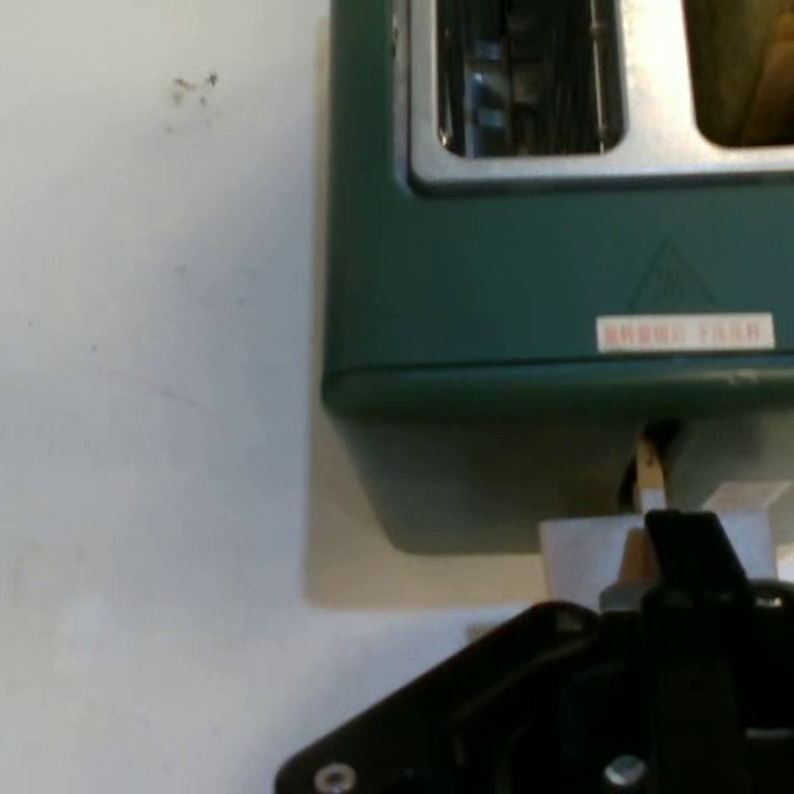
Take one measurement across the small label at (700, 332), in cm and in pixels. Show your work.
Real size ≈ 3.0 cm
Edge pixels: (597, 335), (774, 331)
Size in the image = √((774 - 597)² + (335 - 331)²) = 177 px
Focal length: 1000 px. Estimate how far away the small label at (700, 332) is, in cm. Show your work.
Depth = focal length · real size / size in the image = 1000 · 3.0 / 177 = 16.9 cm
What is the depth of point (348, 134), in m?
0.190
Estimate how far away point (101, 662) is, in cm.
31.1
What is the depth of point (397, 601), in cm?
31.6
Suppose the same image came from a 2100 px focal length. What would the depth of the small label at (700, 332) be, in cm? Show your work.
Depth = focal length · real size / size in the image = 2100 · 3.0 / 177 = 35.6 cm
